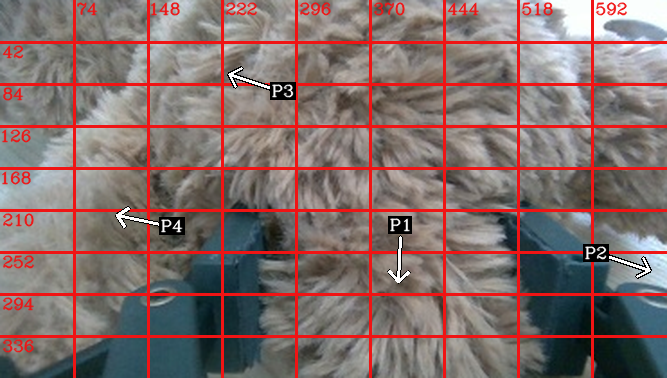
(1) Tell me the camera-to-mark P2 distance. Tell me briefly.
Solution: Relative to the camera, mark P2 sits at a depth of 15.6 cm.
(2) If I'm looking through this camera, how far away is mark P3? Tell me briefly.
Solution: Along the camera's viewing axis, mark P3 is 9.1 cm out.
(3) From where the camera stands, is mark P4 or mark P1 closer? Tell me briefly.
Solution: Between mark P4 and mark P1, the lens is nearest to mark P1.
